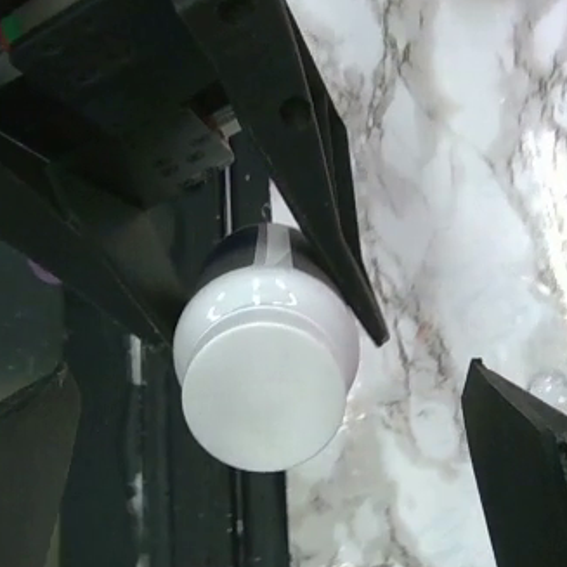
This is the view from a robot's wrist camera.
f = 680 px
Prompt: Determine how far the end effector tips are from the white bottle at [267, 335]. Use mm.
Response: approx 12 millimetres

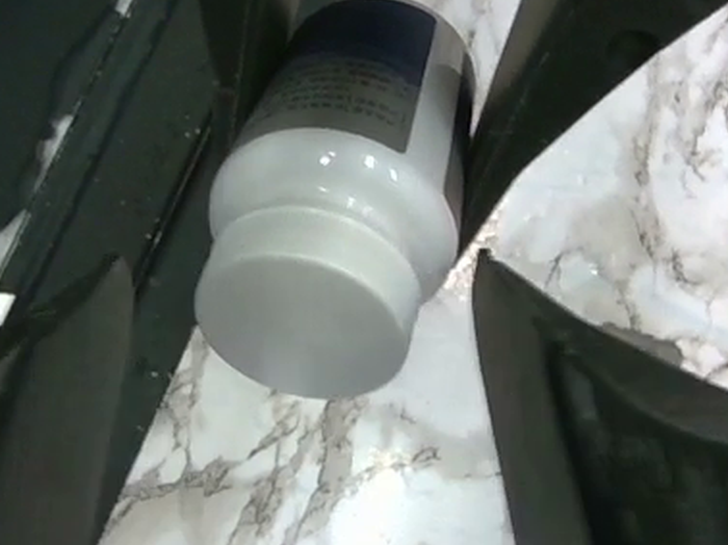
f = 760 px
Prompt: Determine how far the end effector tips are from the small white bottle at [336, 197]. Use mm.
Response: approx 26 millimetres

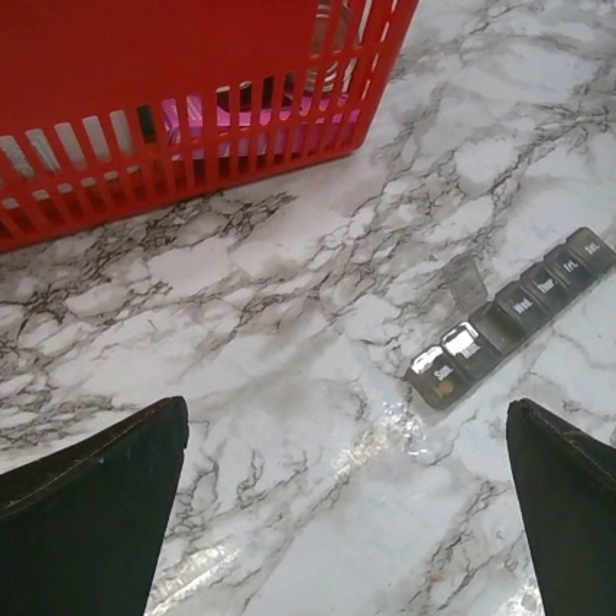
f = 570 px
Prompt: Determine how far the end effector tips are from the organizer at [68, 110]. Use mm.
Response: approx 262 millimetres

